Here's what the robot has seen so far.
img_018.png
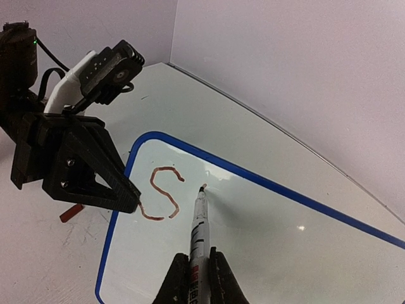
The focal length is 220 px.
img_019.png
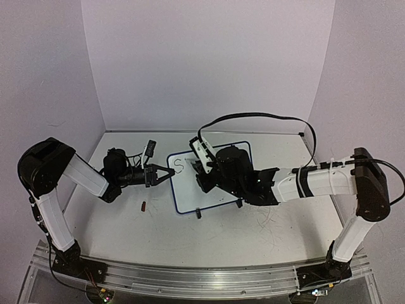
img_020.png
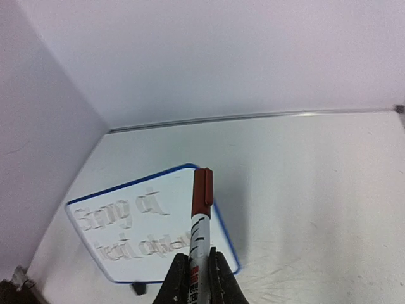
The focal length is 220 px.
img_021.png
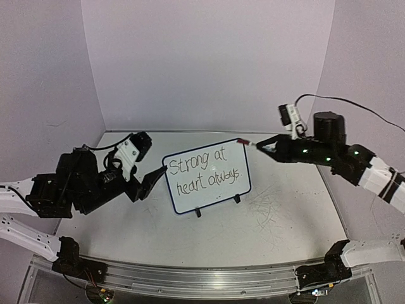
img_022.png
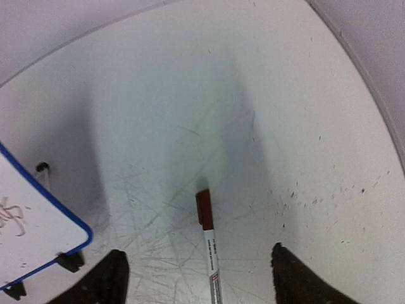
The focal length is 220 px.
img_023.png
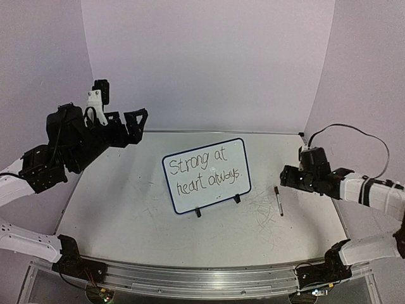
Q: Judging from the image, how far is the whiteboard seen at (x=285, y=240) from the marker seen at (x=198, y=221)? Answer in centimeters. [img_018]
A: 6.9 centimeters.
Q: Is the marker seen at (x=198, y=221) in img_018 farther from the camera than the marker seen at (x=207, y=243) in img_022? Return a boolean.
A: False
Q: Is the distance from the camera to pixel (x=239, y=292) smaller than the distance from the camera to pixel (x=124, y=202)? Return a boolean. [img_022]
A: True
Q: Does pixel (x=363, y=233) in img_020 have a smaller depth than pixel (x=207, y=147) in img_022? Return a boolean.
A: False
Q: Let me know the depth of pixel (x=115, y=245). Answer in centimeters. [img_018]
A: 16.8 centimeters.
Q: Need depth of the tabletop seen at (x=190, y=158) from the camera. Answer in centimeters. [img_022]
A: 24.6 centimeters.
